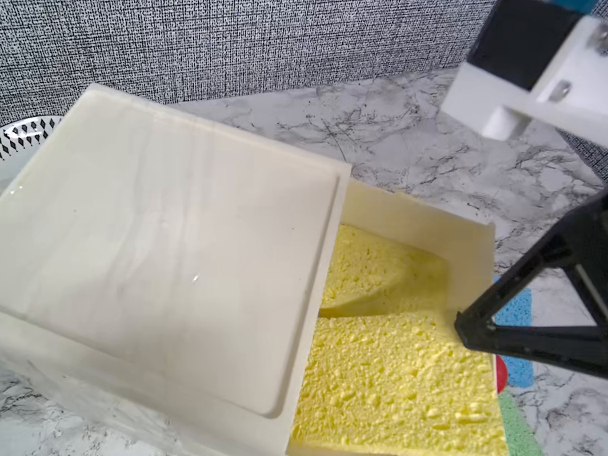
The distance from the camera to pixel (328,209) is 10 inches.
The depth of pixel (152,87) exceeds that of pixel (47,14) by 5 inches.
Along the camera's viewing axis, pixel (176,403) is 7 inches out.
The scene depth at pixel (262,20) is 23 inches.
